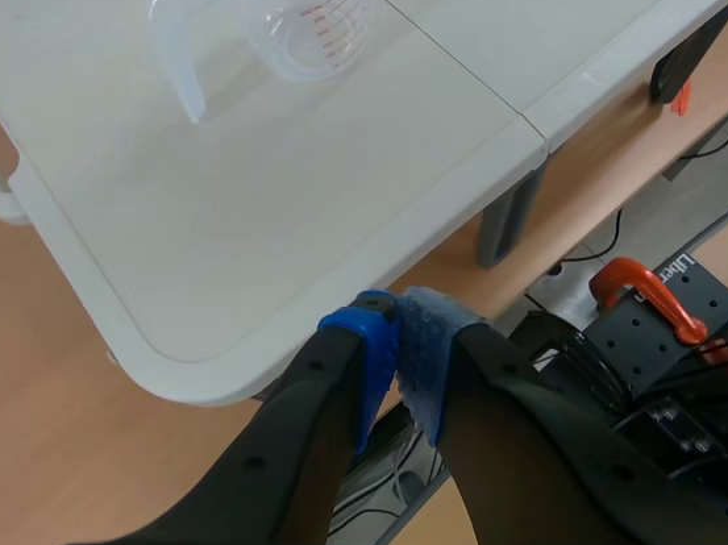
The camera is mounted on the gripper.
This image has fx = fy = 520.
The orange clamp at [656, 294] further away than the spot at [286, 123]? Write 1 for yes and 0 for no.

1

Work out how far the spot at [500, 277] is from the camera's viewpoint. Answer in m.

About 0.503 metres.

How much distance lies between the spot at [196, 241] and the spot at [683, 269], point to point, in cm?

About 41.4 centimetres.

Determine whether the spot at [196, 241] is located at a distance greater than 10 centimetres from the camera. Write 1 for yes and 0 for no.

1

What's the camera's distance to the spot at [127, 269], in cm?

About 31.6 centimetres.

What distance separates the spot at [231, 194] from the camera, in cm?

About 32.4 centimetres.

